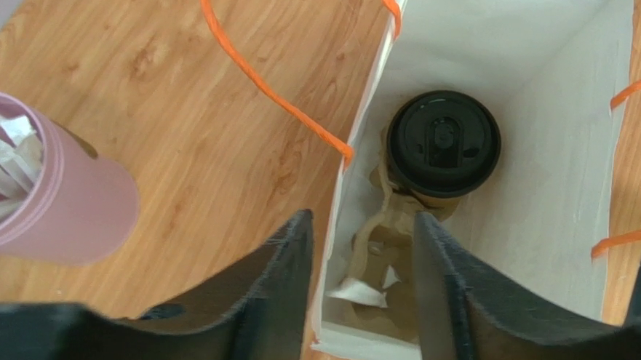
Q: Distance of the takeout coffee at x=442, y=142 from the lens?
Options: 7.2 inches | 13.9 inches
A: 13.9 inches
Q: Distance of the surface at x=569, y=301 from the lens?
Options: 8.3 inches | 5.4 inches
A: 8.3 inches
Q: Distance of the surface at x=487, y=329 from the lens?
Options: 2.4 inches | 5.8 inches | 8.9 inches | 3.7 inches
A: 2.4 inches
Q: Distance of the surface at x=566, y=52 from the lens?
Options: 5.6 inches | 11.0 inches
A: 11.0 inches
Q: Distance of the surface at x=233, y=270 from the lens?
Options: 3.8 inches | 1.6 inches | 2.5 inches | 1.1 inches
A: 3.8 inches
Q: Distance of the surface at x=70, y=182 from the lens?
Options: 13.9 inches | 59.5 inches | 28.7 inches
A: 13.9 inches
Q: Is the surface at x=529, y=190 farther from the camera than the surface at x=87, y=210?
Options: No | Yes
A: No
